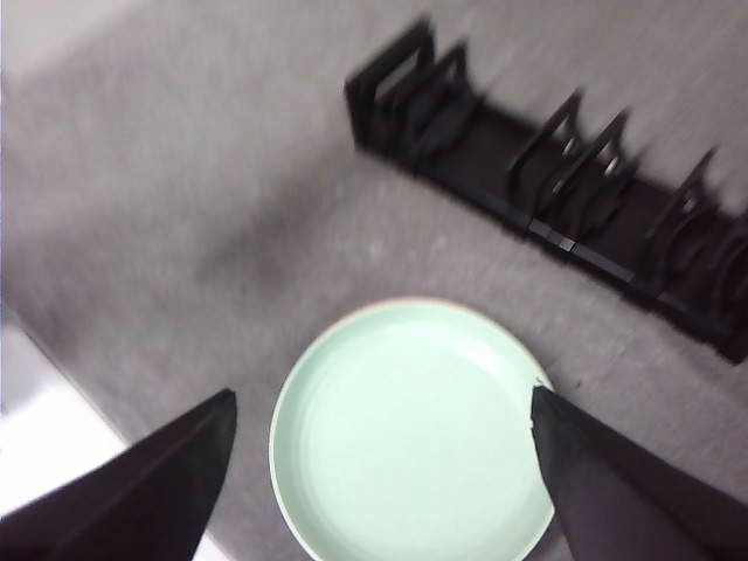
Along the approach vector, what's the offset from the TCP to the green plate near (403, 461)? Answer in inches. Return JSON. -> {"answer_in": 8.2}
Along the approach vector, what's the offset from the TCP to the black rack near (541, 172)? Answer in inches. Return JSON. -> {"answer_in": 15.2}
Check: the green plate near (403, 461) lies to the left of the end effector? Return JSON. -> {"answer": false}
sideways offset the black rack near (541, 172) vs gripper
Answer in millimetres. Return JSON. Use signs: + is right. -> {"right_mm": 146}
